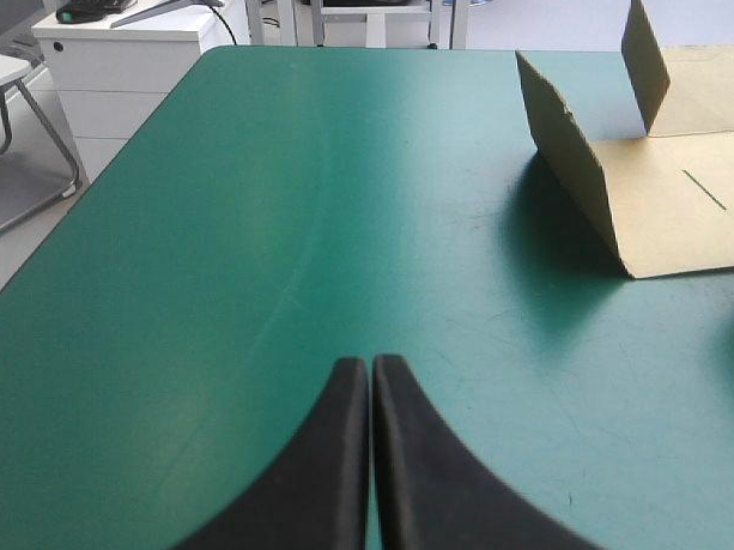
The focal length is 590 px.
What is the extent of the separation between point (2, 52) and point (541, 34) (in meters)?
1.993

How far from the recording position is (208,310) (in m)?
0.377

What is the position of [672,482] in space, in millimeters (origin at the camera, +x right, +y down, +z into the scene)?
(144, 98, 289)

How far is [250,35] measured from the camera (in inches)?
59.79

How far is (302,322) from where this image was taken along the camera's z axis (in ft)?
1.209

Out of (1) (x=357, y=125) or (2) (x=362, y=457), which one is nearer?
(2) (x=362, y=457)

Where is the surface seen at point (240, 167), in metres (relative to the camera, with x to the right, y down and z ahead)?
(-0.110, -0.094, 0.511)

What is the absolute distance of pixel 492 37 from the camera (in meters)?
2.427

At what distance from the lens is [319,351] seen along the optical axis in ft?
1.152

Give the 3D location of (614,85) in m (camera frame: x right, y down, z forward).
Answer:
(0.263, -0.201, 0.625)

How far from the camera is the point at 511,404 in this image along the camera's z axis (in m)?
0.322

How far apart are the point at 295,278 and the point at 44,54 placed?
130.4cm

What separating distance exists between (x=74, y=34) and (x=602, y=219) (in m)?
1.329

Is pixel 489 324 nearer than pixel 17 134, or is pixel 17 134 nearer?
pixel 489 324

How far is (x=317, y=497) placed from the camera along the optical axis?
0.236ft

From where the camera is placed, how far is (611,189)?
47.9 cm

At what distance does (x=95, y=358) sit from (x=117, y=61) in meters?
1.221

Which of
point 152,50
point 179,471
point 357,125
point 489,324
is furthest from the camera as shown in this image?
point 152,50

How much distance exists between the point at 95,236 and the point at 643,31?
480 millimetres

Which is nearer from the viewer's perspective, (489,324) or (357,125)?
(489,324)

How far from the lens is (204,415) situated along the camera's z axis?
0.320 meters

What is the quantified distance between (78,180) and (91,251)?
5.197 feet

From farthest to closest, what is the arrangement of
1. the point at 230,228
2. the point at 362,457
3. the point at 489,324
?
the point at 230,228 → the point at 489,324 → the point at 362,457
